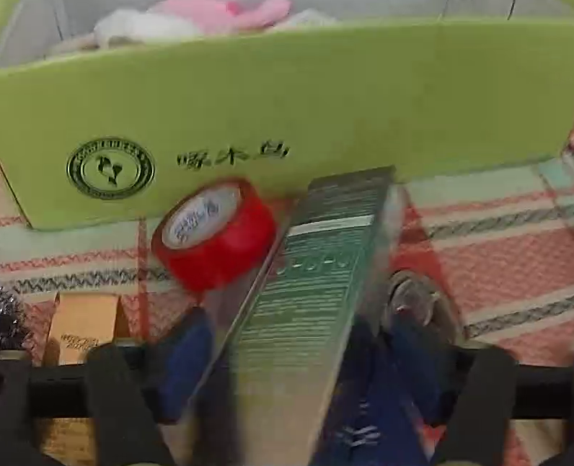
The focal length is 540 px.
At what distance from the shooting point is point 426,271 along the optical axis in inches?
8.90

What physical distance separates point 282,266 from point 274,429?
0.172 feet

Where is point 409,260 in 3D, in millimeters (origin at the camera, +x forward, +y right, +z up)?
(229, 53, -12)

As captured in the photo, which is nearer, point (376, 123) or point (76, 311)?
point (76, 311)

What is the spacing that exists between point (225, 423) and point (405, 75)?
5.87 inches

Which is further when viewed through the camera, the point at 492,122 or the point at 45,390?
the point at 492,122

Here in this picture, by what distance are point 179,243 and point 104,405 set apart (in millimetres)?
125

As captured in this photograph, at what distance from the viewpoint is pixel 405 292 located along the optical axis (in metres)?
0.193

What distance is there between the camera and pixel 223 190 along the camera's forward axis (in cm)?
21.8

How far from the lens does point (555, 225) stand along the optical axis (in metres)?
0.246

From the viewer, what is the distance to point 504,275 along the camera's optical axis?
22.6 cm

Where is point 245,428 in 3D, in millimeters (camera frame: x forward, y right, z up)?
(121, -10, -46)

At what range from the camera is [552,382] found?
0.086 m

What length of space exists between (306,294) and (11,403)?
8.7 cm

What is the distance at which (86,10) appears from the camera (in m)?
0.302

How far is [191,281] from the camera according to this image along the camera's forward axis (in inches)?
7.91

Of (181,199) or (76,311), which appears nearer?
(76,311)
